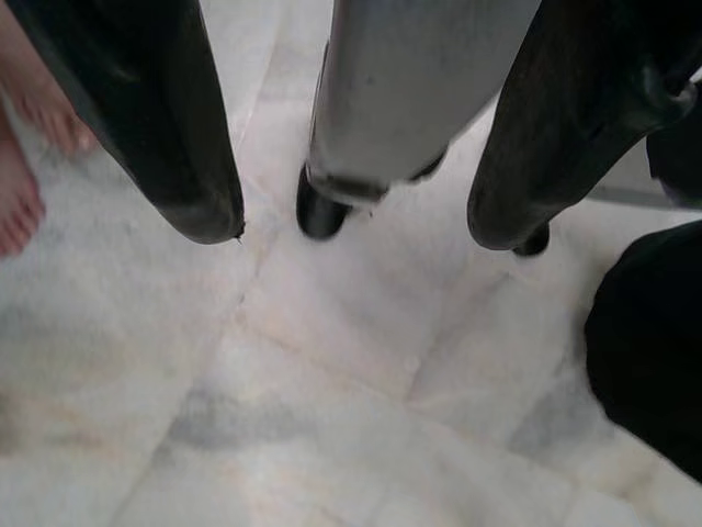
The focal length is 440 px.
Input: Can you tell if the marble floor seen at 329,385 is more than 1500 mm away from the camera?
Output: no
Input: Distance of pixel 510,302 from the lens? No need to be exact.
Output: 650 mm
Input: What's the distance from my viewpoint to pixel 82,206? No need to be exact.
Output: 577 mm
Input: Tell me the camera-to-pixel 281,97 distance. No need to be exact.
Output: 596 mm
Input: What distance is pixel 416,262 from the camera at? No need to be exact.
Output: 626 mm
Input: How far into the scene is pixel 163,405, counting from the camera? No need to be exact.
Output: 593 mm
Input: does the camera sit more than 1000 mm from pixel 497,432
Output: no
